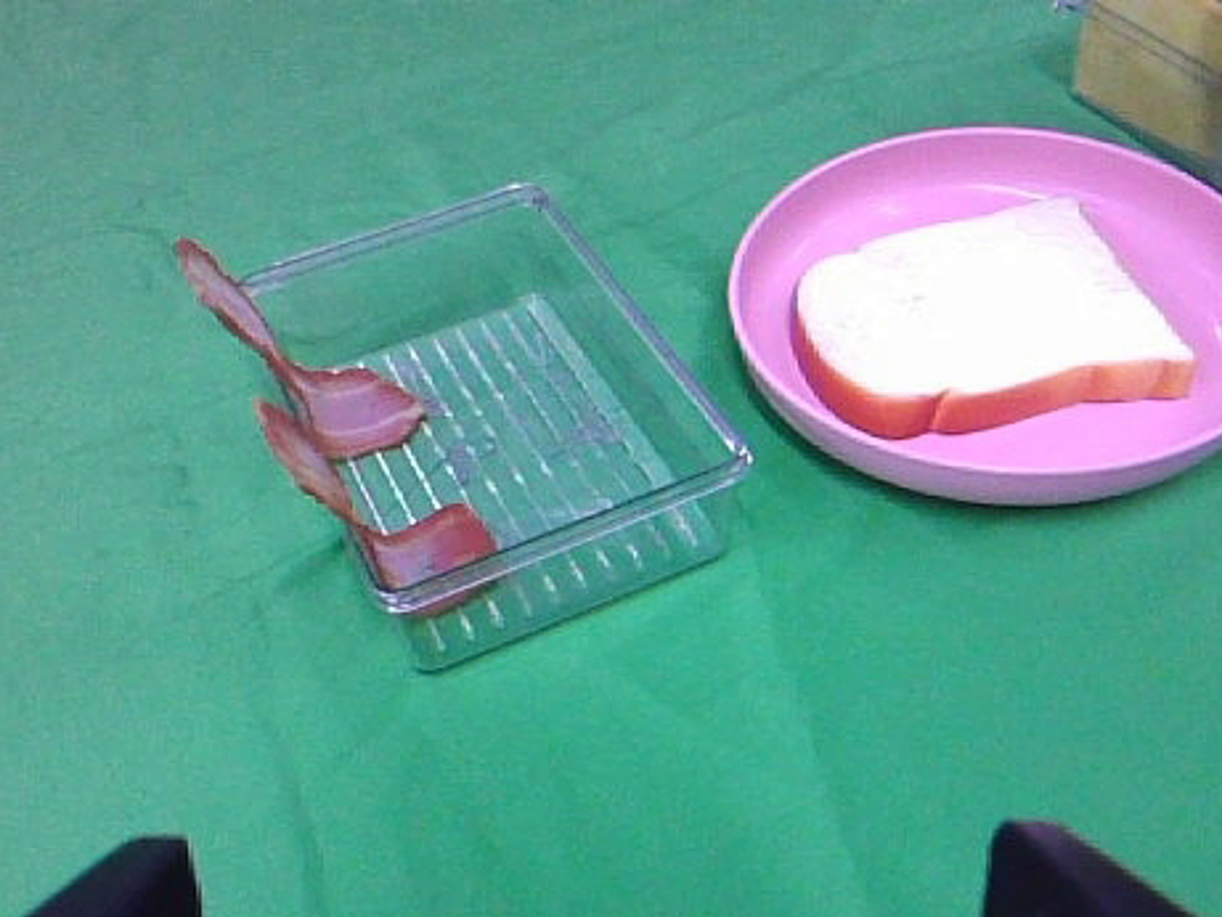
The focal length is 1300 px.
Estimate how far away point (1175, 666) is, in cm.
42.3
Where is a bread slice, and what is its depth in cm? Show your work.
Pixel: (990, 319)
Edge pixels: (796, 349), (1144, 292)
Span in pixels = √((1144 - 796)² + (349 - 292)²) = 353 px
Physical span ≈ 13.3 cm
Distance = focal length × physical span / span in pixels = 1300 × 13.3 / 353 = 49.0 cm
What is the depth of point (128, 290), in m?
0.599
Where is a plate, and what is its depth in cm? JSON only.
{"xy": [1202, 258], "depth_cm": 52.7}
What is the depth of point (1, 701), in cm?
45.2
